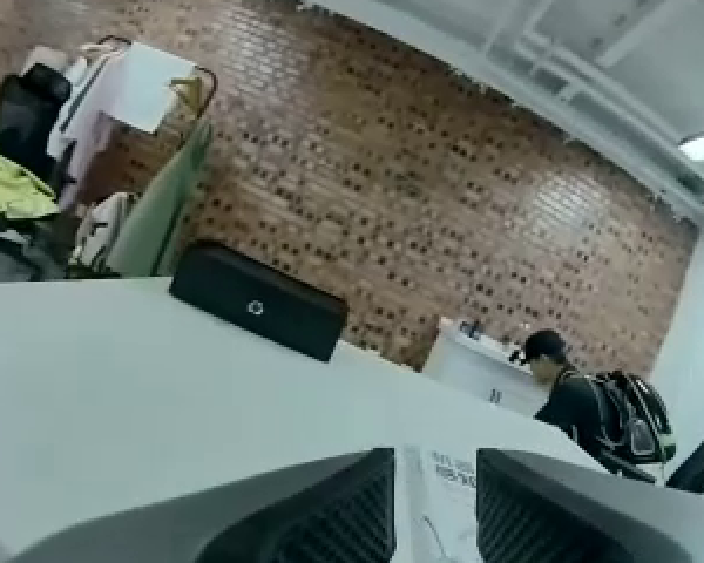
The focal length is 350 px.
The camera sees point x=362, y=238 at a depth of 2.22 meters.
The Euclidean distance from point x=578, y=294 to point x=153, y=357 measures 2.55 meters.
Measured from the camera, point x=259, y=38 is 2.24 meters away.
